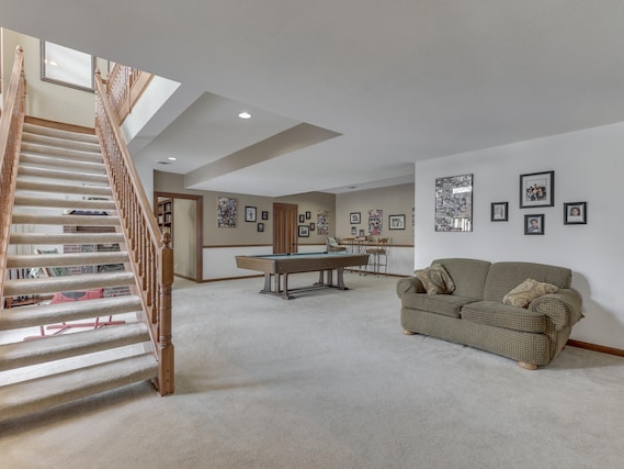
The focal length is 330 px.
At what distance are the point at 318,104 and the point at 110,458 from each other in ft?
9.17

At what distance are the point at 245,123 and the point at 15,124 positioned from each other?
270cm

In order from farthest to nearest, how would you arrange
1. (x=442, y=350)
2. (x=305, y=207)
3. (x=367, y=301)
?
(x=305, y=207)
(x=367, y=301)
(x=442, y=350)

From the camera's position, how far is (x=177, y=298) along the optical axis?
5.77 meters

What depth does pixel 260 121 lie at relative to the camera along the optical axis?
403 cm

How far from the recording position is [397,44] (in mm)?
1940

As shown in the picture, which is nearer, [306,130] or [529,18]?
[529,18]

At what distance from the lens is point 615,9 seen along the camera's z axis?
1602 mm

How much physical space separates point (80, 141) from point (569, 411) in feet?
20.4

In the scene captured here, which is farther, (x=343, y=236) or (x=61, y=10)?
(x=343, y=236)

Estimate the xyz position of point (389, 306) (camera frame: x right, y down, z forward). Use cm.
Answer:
(120, 112, 512)

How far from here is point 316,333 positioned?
3760mm

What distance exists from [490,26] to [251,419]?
2.61 m

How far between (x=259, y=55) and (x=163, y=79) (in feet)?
4.80

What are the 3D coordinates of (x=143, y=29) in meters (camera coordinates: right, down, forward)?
(-0.92, -1.12, 1.81)

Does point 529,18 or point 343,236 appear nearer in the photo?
point 529,18

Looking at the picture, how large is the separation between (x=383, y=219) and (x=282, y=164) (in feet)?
15.6

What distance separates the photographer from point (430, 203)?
4.80m

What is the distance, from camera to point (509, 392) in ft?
7.88

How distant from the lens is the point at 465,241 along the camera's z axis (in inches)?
173

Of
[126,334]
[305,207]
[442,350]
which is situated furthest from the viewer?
[305,207]

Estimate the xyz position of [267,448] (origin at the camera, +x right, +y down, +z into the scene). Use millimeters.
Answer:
(-239, 1135, 1757)

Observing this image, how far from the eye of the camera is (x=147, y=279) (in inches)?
105
